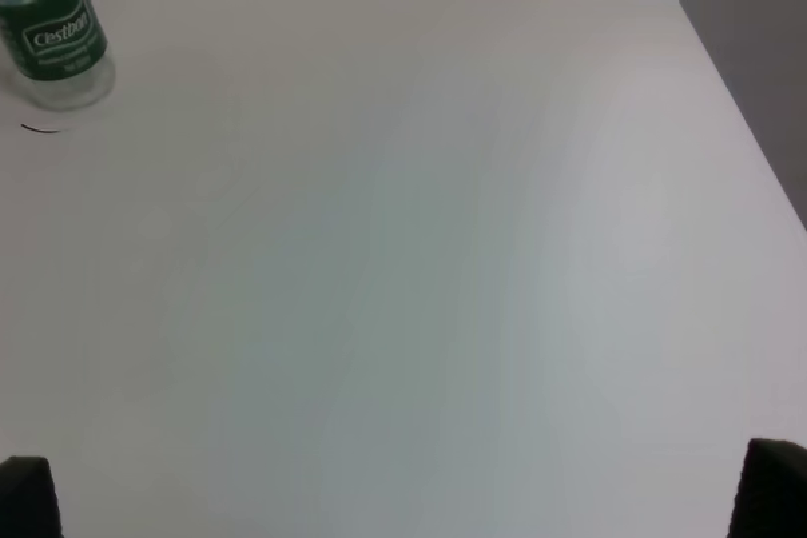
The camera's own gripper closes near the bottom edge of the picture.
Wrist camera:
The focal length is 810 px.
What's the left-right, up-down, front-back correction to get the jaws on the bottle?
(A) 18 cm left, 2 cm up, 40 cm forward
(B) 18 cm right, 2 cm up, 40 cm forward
A
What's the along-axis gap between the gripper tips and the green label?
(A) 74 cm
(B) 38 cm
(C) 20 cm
B
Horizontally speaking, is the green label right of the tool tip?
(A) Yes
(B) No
B
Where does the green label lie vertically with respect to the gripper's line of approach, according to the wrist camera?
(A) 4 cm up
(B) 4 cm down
A
